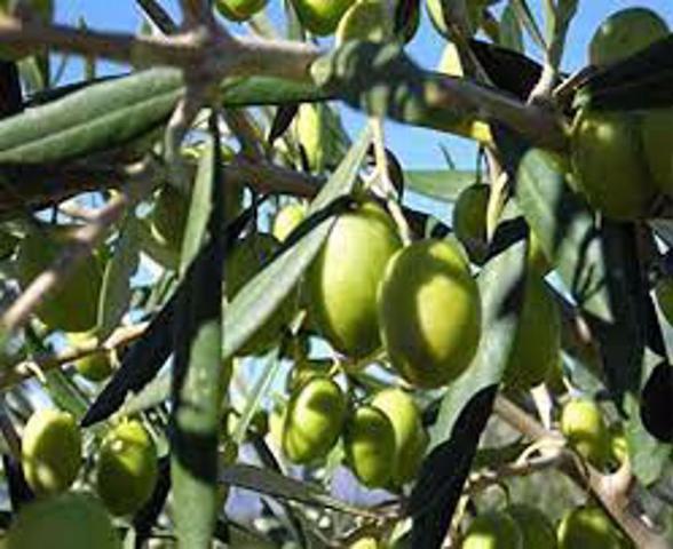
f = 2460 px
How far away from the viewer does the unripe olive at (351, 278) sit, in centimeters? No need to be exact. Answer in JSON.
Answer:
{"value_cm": 37}
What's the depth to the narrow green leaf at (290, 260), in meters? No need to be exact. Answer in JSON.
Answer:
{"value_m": 0.39}
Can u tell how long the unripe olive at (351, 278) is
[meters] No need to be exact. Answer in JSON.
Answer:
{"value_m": 0.02}
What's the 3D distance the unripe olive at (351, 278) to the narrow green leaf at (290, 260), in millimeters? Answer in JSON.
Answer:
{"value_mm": 20}
